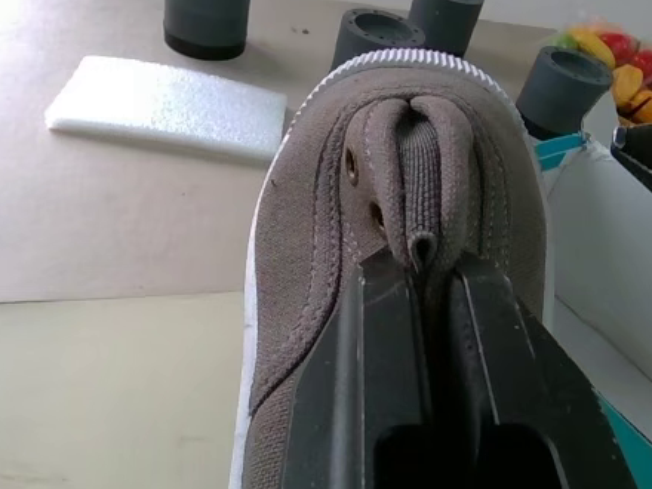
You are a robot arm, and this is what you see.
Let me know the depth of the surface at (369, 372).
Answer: 63mm
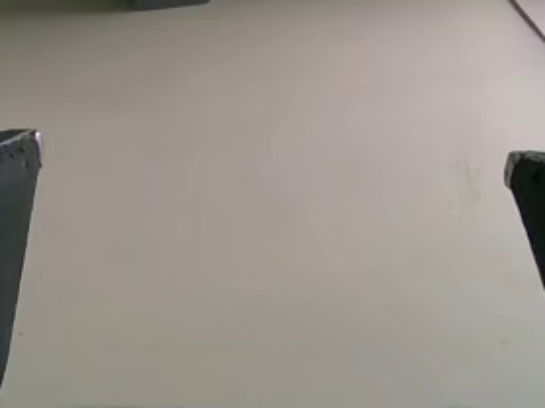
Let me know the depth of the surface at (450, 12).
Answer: 373mm
